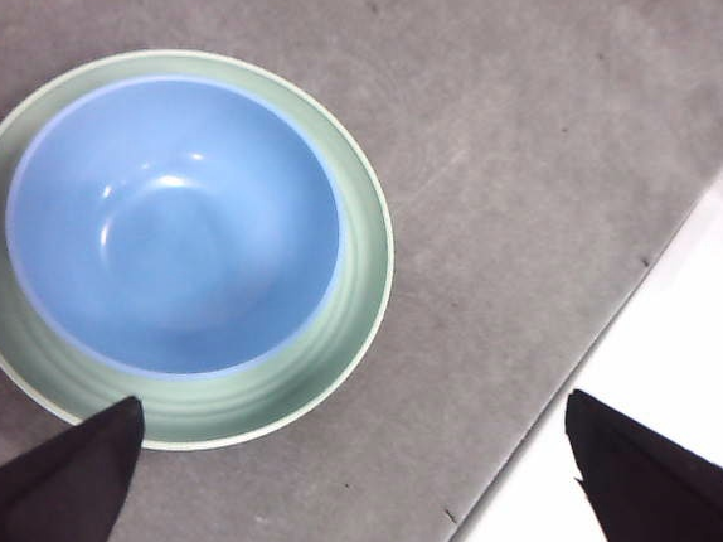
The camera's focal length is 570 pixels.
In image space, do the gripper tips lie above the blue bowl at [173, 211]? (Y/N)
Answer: N
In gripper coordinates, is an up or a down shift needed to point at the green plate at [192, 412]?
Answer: down
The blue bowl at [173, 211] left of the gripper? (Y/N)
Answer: Y
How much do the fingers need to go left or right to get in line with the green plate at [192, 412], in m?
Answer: 0.080 m to the left
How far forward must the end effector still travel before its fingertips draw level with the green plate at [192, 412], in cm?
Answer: about 12.9 cm
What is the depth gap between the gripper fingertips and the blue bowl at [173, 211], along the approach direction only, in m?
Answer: about 0.186 m
